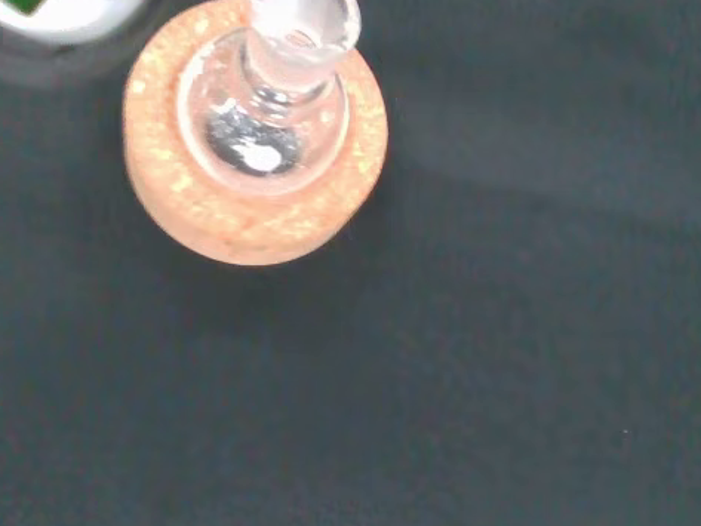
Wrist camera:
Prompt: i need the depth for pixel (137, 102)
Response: 26.4 centimetres.

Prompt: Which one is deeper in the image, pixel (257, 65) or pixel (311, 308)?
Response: Pixel (311, 308).

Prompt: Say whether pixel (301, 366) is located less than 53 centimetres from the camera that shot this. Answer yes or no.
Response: Yes.

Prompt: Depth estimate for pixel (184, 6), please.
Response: 30.7 centimetres.

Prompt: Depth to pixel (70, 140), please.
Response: 28.8 centimetres.

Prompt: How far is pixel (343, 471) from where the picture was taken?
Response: 28.4 centimetres.

